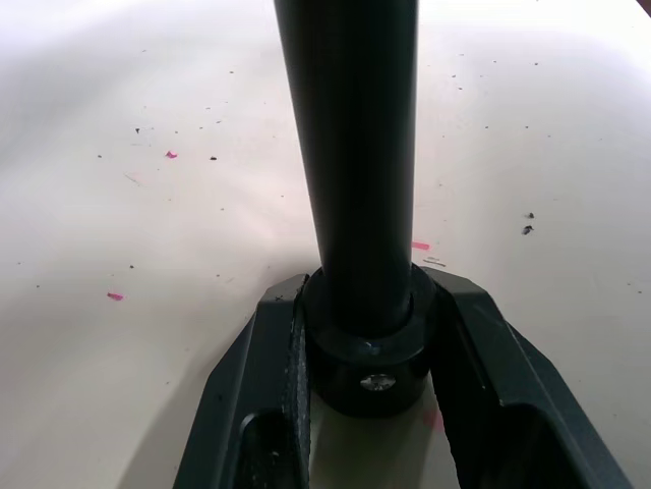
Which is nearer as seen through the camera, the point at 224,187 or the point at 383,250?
the point at 383,250

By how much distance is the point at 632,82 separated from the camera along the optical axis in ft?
0.705

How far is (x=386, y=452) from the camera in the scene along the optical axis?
0.282 ft

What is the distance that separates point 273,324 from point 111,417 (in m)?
0.052

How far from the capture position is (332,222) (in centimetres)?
6.4

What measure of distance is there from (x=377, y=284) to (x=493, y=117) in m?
0.153

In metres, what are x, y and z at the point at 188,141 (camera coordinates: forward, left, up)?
(0.174, 0.061, 0.045)

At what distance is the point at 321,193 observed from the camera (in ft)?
0.204

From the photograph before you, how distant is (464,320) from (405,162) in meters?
0.030

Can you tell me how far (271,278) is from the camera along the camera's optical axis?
0.389ft

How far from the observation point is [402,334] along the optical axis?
0.247 ft

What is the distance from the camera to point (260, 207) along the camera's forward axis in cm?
14.2

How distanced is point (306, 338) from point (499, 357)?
3.4 centimetres

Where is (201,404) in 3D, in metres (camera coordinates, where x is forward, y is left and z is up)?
(0.062, 0.019, -0.025)

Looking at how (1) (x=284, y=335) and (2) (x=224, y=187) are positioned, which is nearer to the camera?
(1) (x=284, y=335)

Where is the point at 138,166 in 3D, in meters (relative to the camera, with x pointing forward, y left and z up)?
(0.161, 0.076, 0.031)

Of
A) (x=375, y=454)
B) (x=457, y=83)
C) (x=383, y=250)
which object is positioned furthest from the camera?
(x=457, y=83)

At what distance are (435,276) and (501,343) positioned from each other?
23mm

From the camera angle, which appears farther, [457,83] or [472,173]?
[457,83]

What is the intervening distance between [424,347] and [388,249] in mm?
21

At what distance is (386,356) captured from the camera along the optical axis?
2.86 inches

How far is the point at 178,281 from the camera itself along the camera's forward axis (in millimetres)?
118

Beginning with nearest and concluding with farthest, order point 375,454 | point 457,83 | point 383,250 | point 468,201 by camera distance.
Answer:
point 383,250 → point 375,454 → point 468,201 → point 457,83
